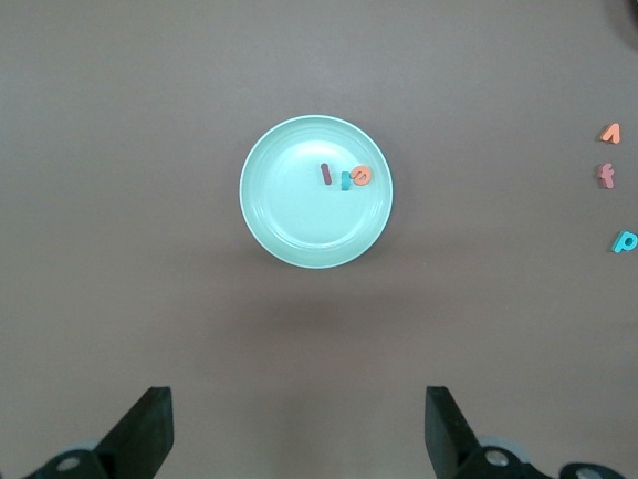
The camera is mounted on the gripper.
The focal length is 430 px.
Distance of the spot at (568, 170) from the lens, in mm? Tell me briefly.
The spot at (568, 170) has a depth from the camera of 560 millimeters.
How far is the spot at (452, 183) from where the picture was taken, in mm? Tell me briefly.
Relative to the camera, the spot at (452, 183) sits at a depth of 567 millimeters.
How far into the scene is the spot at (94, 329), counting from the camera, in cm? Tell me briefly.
The distance between the lens and the spot at (94, 329) is 62.4 centimeters.
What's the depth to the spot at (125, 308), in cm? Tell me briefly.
In this image, the depth of the spot at (125, 308) is roughly 61.6 centimeters.
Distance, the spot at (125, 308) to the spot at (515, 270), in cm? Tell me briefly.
The distance separating the spot at (125, 308) and the spot at (515, 270) is roughly 55.3 centimeters.
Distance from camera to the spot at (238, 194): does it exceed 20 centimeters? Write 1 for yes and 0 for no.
1
